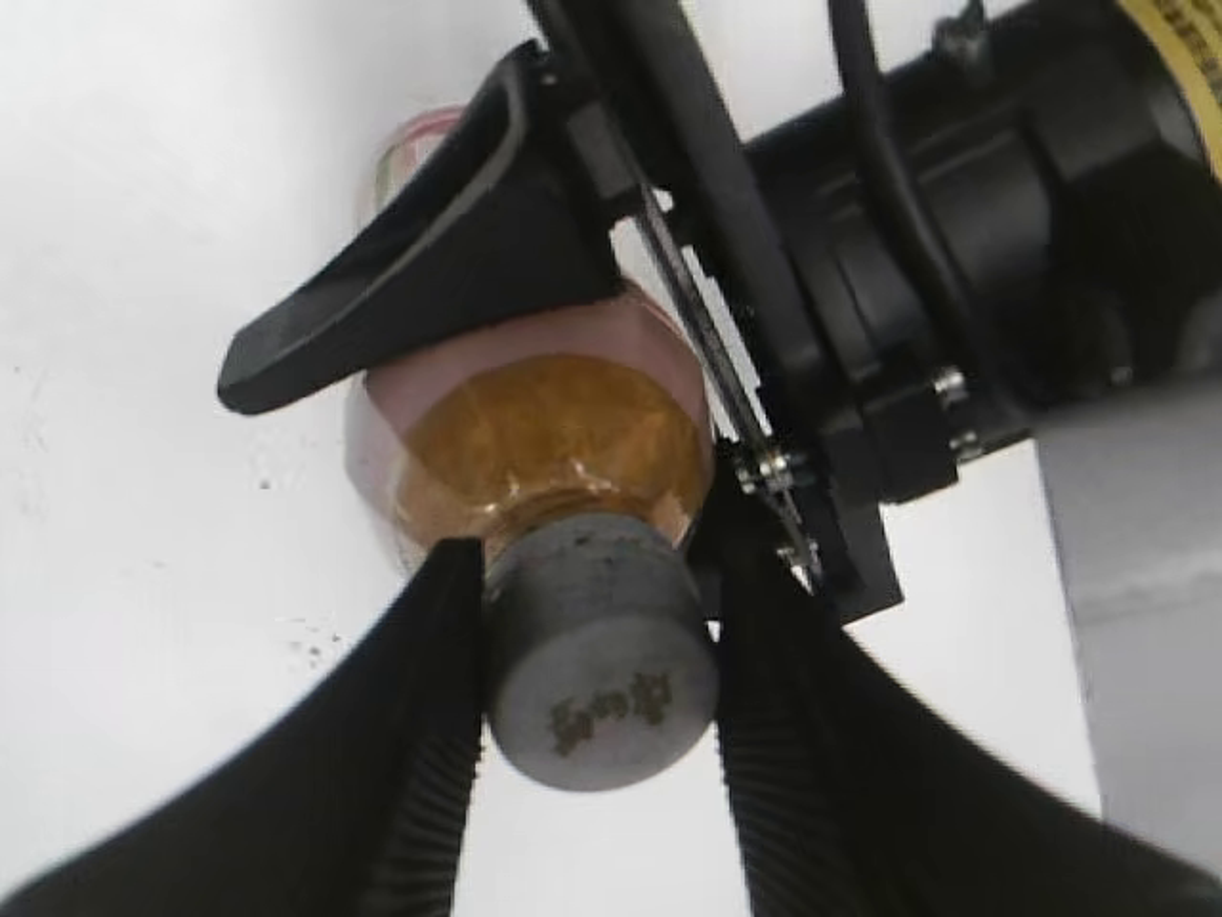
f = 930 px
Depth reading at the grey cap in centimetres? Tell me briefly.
10.4cm from the camera.
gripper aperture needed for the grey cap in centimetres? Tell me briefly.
Something like 2.6cm.
